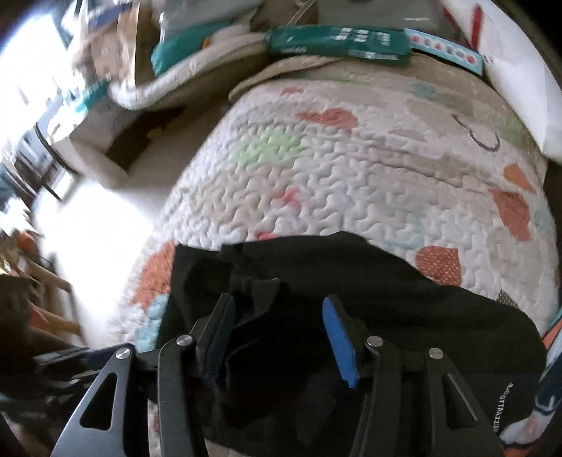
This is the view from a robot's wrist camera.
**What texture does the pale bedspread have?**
Quilted, with stitched wavy lines

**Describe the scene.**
A gripper with two dark fingers reaches over a bed covered by a pale quilt with colourful patches. A black garment is spread out on the bed, and teal items and other clutter lie toward the back. A pale floor is visible to the left.

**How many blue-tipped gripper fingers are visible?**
There are two blue-tipped gripper fingers.

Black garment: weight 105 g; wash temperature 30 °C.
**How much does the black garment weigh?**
105 g

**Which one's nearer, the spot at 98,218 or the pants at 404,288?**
the pants

